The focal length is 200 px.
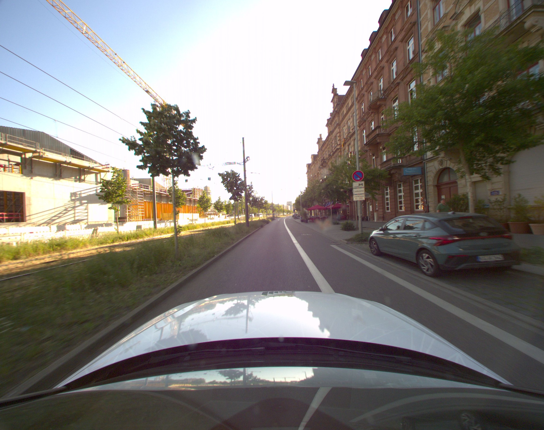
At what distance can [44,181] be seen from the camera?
87.9 feet

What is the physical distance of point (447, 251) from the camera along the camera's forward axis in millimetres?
4379

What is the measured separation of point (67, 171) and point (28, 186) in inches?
202

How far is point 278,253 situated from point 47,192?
35.9 metres

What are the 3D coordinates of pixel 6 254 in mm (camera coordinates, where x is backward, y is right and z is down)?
(-8664, -11464, 1731)

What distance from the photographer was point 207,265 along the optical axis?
6.10m

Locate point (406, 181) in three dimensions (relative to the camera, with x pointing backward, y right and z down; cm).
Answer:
(-1749, 1121, -275)

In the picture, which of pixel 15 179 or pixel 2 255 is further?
pixel 15 179

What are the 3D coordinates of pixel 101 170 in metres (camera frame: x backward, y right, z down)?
(-32.75, -28.08, -6.90)

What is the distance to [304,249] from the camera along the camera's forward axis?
9340mm

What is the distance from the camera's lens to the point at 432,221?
4892 mm

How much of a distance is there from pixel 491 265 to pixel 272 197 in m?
66.9

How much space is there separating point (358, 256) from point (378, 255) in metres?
0.70

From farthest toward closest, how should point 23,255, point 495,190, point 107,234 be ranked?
point 107,234 > point 495,190 > point 23,255

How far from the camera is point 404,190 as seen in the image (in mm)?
18198

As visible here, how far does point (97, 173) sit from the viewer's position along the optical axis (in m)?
33.8

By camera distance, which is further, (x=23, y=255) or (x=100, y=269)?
(x=23, y=255)

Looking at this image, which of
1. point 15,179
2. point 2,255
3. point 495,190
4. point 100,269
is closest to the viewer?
point 100,269

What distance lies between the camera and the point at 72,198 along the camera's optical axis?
30.0 metres

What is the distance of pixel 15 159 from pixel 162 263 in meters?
39.1

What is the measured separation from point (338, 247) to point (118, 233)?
17.6 m

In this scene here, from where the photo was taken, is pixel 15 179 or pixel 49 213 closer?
pixel 15 179

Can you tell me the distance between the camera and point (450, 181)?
44.5 ft
